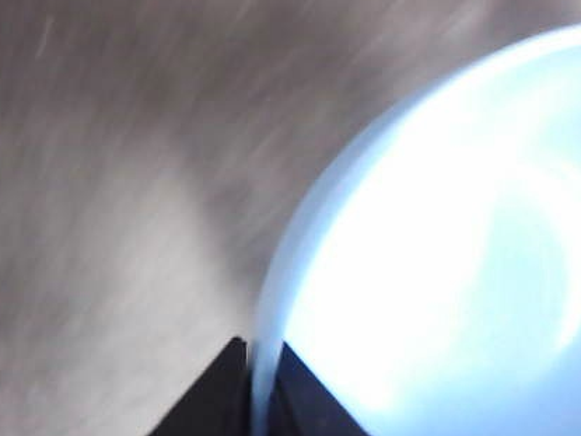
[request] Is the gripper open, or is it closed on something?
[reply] Seems closed on the pale blue rim
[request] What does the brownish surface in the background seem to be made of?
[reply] It's too blurry to be sure, but its streaky brown-grey look could be wood.
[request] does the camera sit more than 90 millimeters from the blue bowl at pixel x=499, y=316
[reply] Yes.
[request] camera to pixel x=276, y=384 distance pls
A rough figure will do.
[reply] 102 millimeters.
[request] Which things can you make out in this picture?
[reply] A pale blue bowl-like object, dark gripper fingers and a blurry brownish surface
